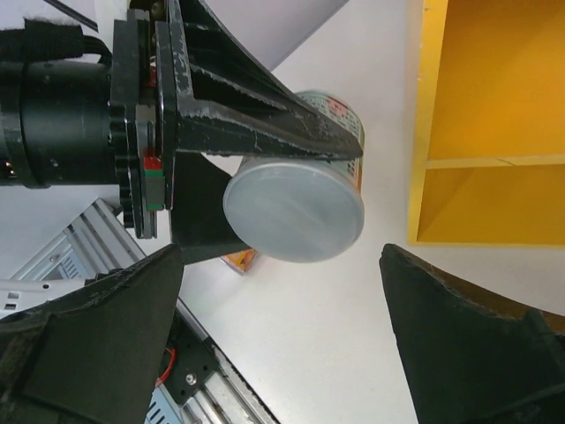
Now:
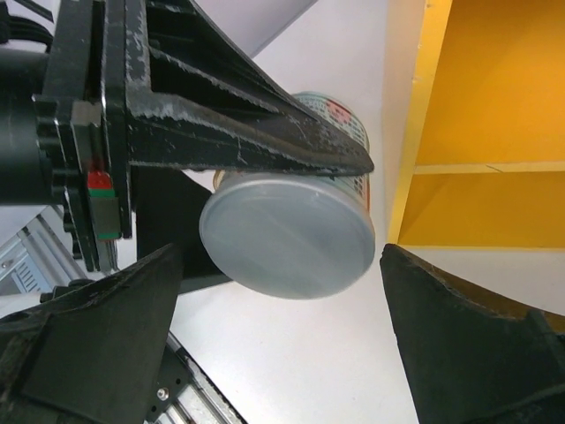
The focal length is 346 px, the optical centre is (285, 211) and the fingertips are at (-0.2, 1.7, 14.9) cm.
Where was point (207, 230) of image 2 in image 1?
[229, 204]
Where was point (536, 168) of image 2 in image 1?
[549, 160]
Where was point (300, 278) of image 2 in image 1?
[305, 245]
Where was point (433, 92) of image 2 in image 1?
[438, 89]
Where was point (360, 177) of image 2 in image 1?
[353, 161]
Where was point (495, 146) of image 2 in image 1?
[507, 140]
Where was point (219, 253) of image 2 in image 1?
[239, 224]
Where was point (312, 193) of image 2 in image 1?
[312, 173]
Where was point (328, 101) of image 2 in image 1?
[329, 98]
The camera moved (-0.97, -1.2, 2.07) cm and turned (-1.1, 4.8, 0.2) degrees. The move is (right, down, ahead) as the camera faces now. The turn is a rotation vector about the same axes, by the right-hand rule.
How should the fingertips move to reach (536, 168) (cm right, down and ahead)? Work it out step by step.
Same point in image 1: (549, 160)
Lens distortion: small
With the camera's turn undone = (549, 160) rotated by (1.1, -4.8, -0.2) degrees = (506, 155)
Disparity in x = 506 − 536 = -30 px
Pixels from centre = 506 − 285 = 221 px
Depth = (focal length × move right − pixels from centre × move ahead) ÷ disparity = (346 × (-0.97) − 221 × 2.07) ÷ (-30) = (-335.62 − 457.47) ÷ (-30) = -793.09 ÷ (-30) = 26.4 cm
Right of the camera ≈ 19.4 cm
Down from the camera ≈ -3.4 cm
Offset = (right, down, depth) − fingertips = (19.4, -3.4, 26.4) − (-0.2, 1.7, 14.9) = (19.6, -5.1, 11.5) cm
Between the fingers? no
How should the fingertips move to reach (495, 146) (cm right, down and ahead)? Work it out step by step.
Same point in image 1: (507, 140)
Lens distortion: small
With the camera's turn undone = (507, 140) rotated by (1.1, -4.8, -0.2) degrees = (469, 136)
Disparity in x = 469 − 495 = -26 px
Pixels from centre = 469 − 285 = 184 px
Depth = (focal length × move right − pixels from centre × move ahead) ÷ disparity = (346 × (-0.97) − 184 × 2.07) ÷ (-26) = (-335.62 − 380.88) ÷ (-26) = -716.5 ÷ (-26) = 27.6 cm
Right of the camera ≈ 17.0 cm
Down from the camera ≈ -5.3 cm
Offset = (right, down, depth) − fingertips = (17.0, -5.3, 27.6) − (-0.2, 1.7, 14.9) = (17.2, -7.0, 12.7) cm
Between the fingers? no
